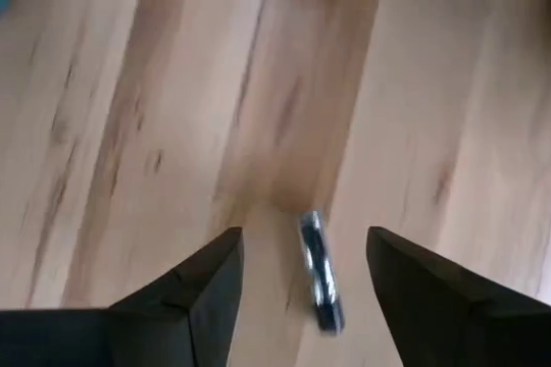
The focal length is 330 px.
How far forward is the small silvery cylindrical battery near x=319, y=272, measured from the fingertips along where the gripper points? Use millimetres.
Something like 6 millimetres.
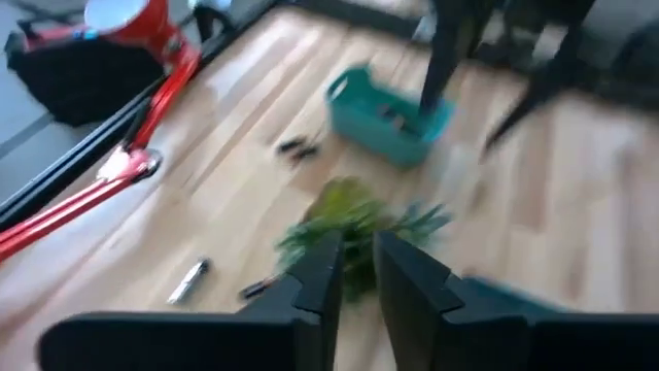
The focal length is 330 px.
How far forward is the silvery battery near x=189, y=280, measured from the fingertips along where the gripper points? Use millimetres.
Something like 188 millimetres.
